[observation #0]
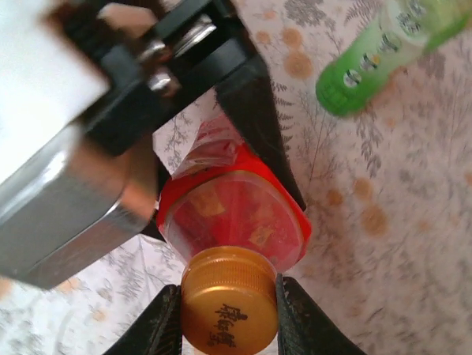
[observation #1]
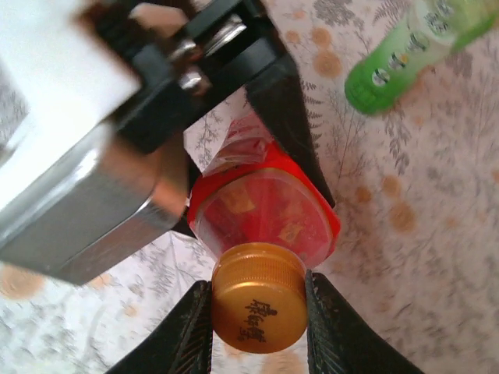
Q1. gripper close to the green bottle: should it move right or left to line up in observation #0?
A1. Right.

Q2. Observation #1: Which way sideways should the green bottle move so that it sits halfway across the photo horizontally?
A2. Left.

